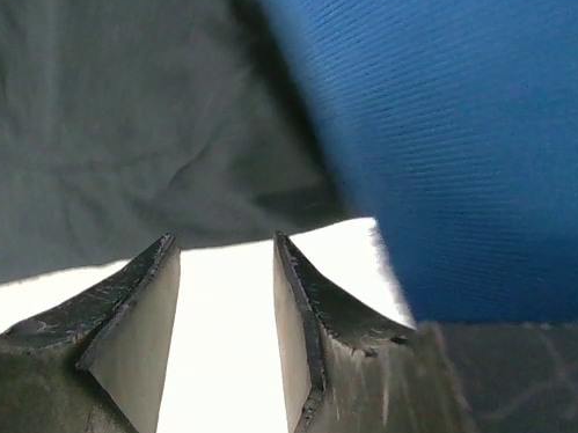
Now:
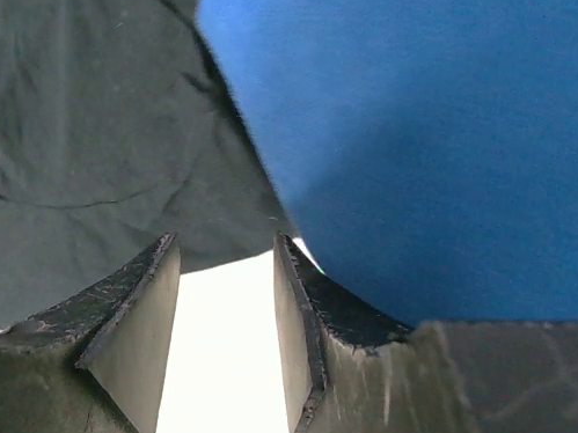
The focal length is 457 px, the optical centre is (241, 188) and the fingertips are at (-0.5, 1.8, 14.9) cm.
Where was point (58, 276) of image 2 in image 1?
[50, 243]
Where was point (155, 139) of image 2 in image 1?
[164, 98]
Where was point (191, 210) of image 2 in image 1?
[206, 183]
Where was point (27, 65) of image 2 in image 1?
[9, 1]
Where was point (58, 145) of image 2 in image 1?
[47, 96]
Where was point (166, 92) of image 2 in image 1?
[178, 42]
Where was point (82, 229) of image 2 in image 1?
[77, 194]
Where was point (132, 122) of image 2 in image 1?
[136, 75]
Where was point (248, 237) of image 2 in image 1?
[271, 219]
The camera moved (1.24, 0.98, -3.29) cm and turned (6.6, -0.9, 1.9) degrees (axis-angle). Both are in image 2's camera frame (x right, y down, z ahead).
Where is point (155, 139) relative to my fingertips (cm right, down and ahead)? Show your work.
Same point in image 1: (164, 98)
Lens distortion: small
Corrected for the turn = (164, 98) rotated by (-6.6, 0.9, -1.9) degrees = (170, 154)
Disparity in x = 170 - 155 = 15 px
Pixels from centre = 170 - 241 = -71 px
Depth = (focal length · move right - pixels from centre · move ahead) / disparity = (457 · 1.24 - (-71) · (-3.29)) / 15 = (566.68 - 233.59) / 15 = 333.09 / 15 = 22.2 cm
Right of the camera = (x - centre x) · depth / focal length = (155 - 241) · 22.2 / 457 = -4.2 cm
Down from the camera = (y - centre y) · depth / focal length = (139 - 188) · 22.2 / 457 = -2.4 cm
Offset = (right, down, depth) - fingertips = (-4.2, -2.4, 22.2) - (-0.5, 1.8, 14.9) = (-3.7, -4.2, 7.3) cm
If I closed now, would that point be between the fingertips? no
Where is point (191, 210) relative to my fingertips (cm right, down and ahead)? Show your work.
Same point in image 1: (206, 183)
Lens distortion: small
Corrected for the turn = (206, 183) rotated by (-6.6, 0.9, -1.9) degrees = (214, 237)
Disparity in y = 237 - 210 = 27 px
Pixels from centre = 237 - 188 = 49 px
Depth = (focal length · move down - pixels from centre · move ahead) / disparity = (457 · 0.98 - 49 · (-3.29)) / 27 = (447.86 - (-161.21)) / 27 = 609.07 / 27 = 22.6 cm
Right of the camera = (x - centre x) · depth / focal length = (191 - 241) · 22.6 / 457 = -2.5 cm
Down from the camera = (y - centre y) · depth / focal length = (210 - 188) · 22.6 / 457 = 1.1 cm
Offset = (right, down, depth) - fingertips = (-2.5, 1.1, 22.6) - (-0.5, 1.8, 14.9) = (-2.0, -0.7, 7.7) cm
If I closed now, would that point be between the fingertips? no
